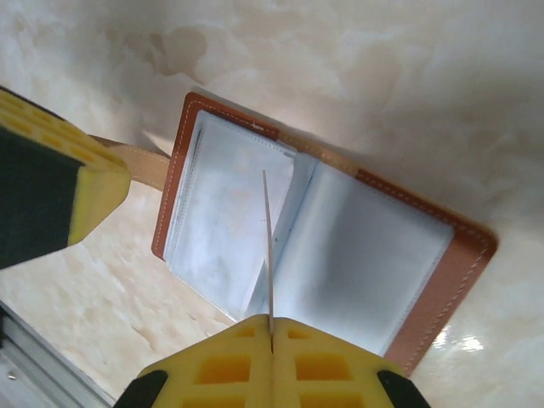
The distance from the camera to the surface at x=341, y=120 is 14.9 cm.
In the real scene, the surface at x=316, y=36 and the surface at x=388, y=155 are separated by 6.1 cm, point to point.
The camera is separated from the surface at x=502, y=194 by 12.7 cm.
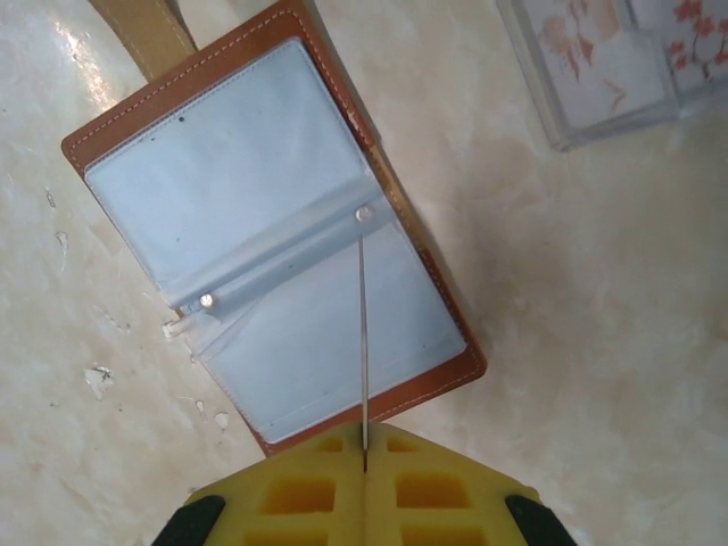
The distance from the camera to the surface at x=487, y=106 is 16.4 cm.
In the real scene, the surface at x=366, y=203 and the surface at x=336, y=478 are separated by 11.2 cm, point to point.
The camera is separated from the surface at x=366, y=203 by 16.4 cm.
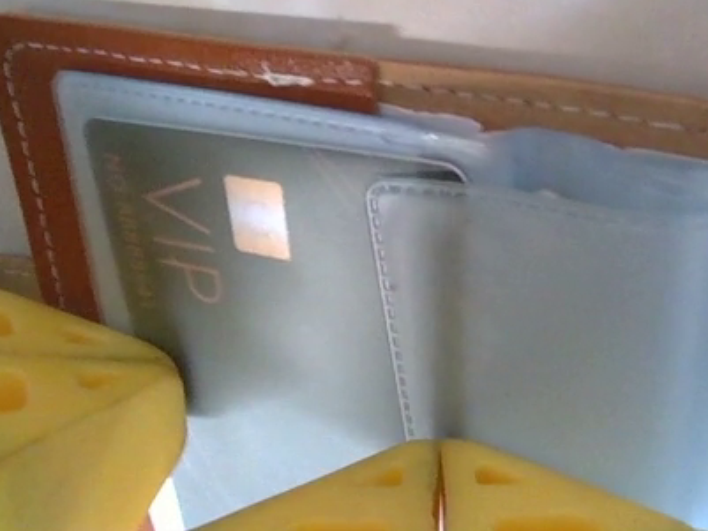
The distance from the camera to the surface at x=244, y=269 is 9.6 cm.
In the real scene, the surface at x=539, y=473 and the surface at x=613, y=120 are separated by 4.0 cm, point to point.
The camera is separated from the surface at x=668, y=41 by 6.6 cm.
